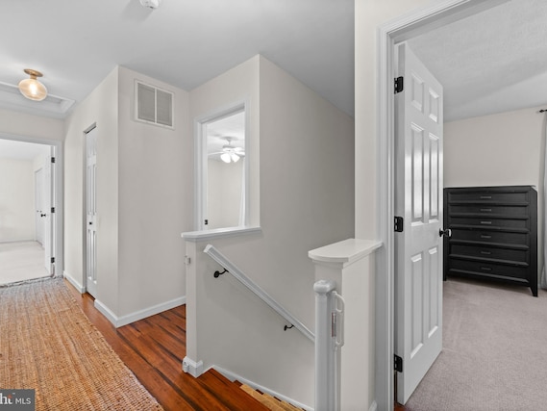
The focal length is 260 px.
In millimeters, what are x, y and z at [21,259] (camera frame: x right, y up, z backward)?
(-4991, -1067, -5227)

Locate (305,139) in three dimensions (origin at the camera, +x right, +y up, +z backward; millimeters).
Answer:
(384, 798, -3133)

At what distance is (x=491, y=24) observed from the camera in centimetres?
198

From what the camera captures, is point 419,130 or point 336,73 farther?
point 336,73

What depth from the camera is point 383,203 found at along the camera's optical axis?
55.1 inches

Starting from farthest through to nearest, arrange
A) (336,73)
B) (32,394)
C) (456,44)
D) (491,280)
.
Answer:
(491,280) → (336,73) → (456,44) → (32,394)

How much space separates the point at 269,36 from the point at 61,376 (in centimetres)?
299

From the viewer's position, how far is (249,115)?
257 centimetres

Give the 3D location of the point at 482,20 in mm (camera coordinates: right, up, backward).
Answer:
(1566, 1384, -1940)

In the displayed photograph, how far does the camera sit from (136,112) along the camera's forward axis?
2727 mm

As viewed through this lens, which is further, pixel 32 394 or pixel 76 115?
pixel 76 115

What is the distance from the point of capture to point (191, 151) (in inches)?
127

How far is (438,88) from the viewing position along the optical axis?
196 centimetres

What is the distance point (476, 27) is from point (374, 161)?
1650mm

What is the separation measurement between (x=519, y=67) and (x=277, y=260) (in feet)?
10.2

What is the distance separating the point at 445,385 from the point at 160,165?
3128mm

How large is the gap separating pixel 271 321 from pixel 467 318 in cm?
198

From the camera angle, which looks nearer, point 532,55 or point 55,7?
point 55,7

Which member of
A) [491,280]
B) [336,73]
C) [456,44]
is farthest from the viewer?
[491,280]

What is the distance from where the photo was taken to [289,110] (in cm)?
288

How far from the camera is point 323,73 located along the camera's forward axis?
2830 millimetres

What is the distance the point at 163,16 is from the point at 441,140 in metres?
2.32

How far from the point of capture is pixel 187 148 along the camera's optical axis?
126 inches
